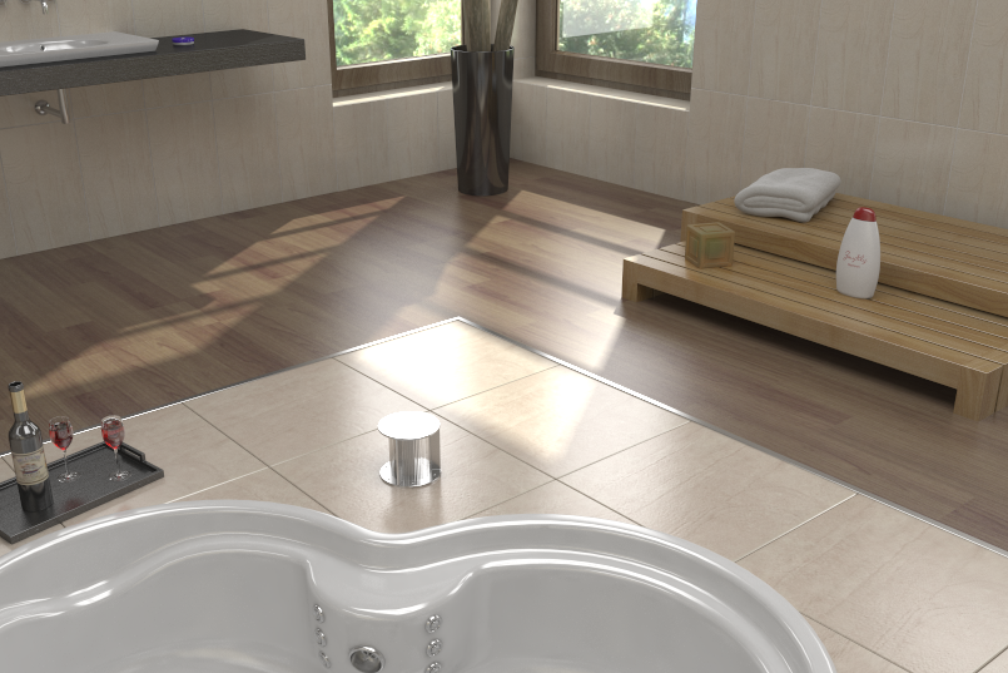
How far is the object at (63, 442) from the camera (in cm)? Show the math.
Edge pixels: (57, 416), (73, 479)
Real span: about 15.7 cm
Apparent span = sqrt((73 - 57)^2 + (479 - 416)^2) = 65 px
Focal length: about 1110 px
Distance = focal length * real span / apparent span = 1110 * 15.7 / 65 = 268.1 cm
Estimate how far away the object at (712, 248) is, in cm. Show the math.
Edge pixels: (685, 245), (734, 245)
Real span: about 16.1 cm
Apparent span = 734 - 685 = 49 px
Distance = focal length * real span / apparent span = 1110 * 16.1 / 49 = 364.7 cm
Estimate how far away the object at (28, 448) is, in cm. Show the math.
Edge pixels: (12, 381), (38, 513)
Real span: about 30.6 cm
Apparent span = sqrt((38 - 12)^2 + (513 - 381)^2) = 135 px
Distance = focal length * real span / apparent span = 1110 * 30.6 / 135 = 251.6 cm
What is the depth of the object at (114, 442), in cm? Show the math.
Edge pixels: (109, 415), (121, 479)
Real span: about 15.8 cm
Apparent span = sqrt((121 - 109)^2 + (479 - 415)^2) = 65 px
Distance = focal length * real span / apparent span = 1110 * 15.8 / 65 = 269.8 cm
